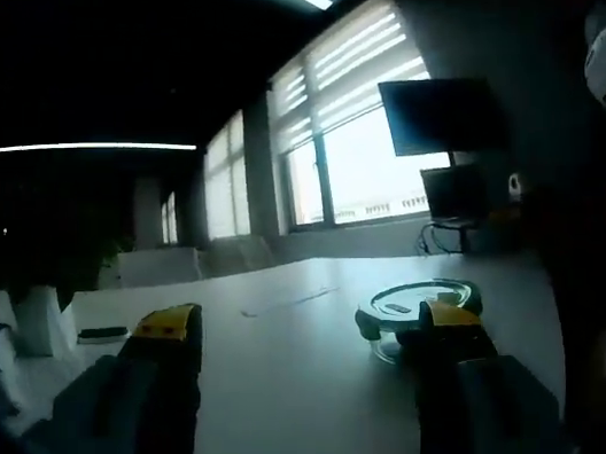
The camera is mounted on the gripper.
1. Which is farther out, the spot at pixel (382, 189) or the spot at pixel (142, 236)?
The spot at pixel (142, 236), I'd say.
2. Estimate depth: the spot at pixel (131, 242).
The depth is 4.15 meters.
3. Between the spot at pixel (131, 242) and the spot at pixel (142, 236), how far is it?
Roughly 0.30 meters in a straight line.
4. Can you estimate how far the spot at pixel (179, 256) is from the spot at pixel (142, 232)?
About 4.21 meters, straight-line.
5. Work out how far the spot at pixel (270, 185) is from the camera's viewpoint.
Estimated at 2.59 meters.
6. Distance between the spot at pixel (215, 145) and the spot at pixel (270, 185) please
Roughly 2.10 meters in a straight line.
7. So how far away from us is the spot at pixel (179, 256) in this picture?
About 1.17 meters from the camera.
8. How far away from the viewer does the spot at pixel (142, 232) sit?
It's roughly 4.36 meters from the lens.
